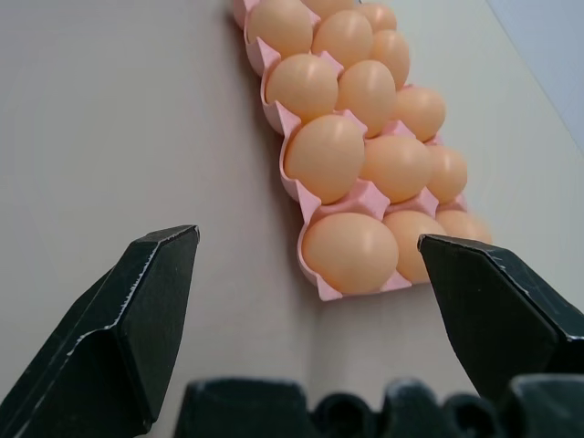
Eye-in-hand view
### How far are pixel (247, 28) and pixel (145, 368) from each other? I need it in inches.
8.3 inches

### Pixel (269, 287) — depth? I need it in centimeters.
17.8 centimeters

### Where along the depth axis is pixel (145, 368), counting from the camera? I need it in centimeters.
6.4 centimeters

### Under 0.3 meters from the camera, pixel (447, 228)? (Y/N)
Y

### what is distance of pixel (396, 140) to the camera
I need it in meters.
0.205 meters

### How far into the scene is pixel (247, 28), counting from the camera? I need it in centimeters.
21.9 centimeters

